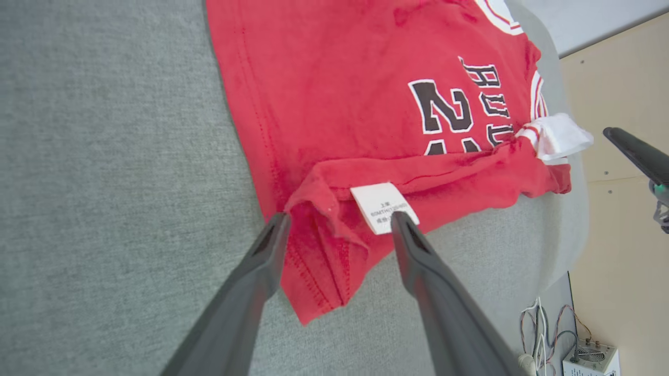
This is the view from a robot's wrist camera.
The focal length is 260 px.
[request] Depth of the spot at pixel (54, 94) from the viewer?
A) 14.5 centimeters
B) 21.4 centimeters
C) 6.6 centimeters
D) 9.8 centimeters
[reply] D) 9.8 centimeters
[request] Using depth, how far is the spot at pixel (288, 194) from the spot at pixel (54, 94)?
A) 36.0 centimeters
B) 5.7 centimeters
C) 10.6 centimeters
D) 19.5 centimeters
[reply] C) 10.6 centimeters
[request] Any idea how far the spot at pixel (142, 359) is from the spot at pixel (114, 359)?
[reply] 1.0 centimeters
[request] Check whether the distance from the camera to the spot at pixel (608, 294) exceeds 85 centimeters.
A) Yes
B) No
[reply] A) Yes
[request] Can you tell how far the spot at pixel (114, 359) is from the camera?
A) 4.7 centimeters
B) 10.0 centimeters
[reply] B) 10.0 centimeters
